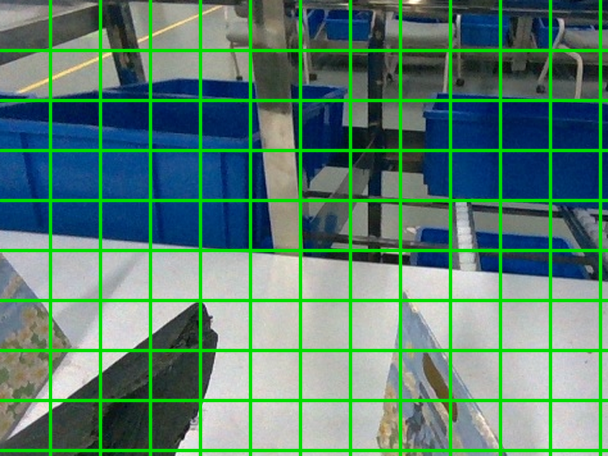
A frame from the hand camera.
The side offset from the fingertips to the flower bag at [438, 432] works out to 1 inch to the right.
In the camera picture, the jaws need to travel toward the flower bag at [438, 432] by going down.
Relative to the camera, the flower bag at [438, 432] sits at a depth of 12 inches.
